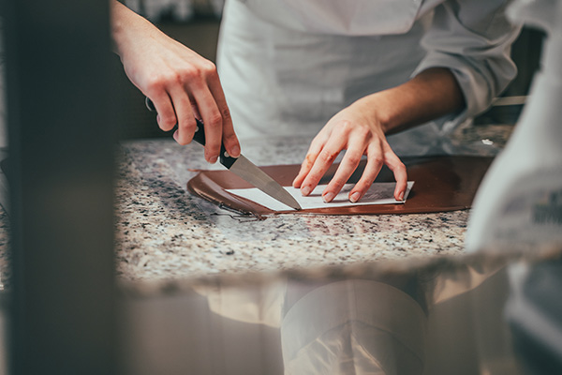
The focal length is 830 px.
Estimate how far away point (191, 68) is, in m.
0.882
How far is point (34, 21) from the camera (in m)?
0.516
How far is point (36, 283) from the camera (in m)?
0.531
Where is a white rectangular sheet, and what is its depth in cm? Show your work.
Pixel: (317, 196)
Edge pixels: (227, 190), (408, 192)
Size in pixels = sqrt((408 - 227)**2 + (192 - 190)**2) = 181 px
True size ~ 21.5 cm
Distance = focal length * true size / size in pixels = 830 * 21.5 / 181 = 98.6 cm
